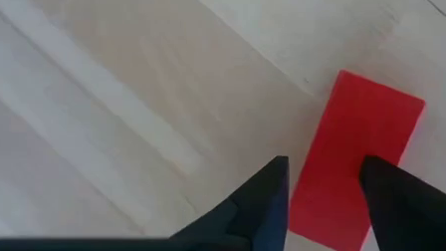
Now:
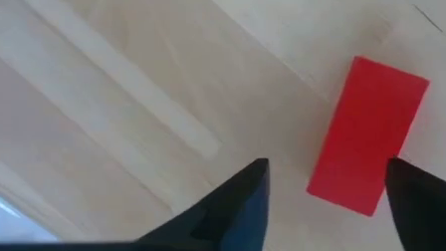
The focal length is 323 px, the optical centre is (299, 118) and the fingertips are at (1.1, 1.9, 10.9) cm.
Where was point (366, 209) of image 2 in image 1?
[351, 249]
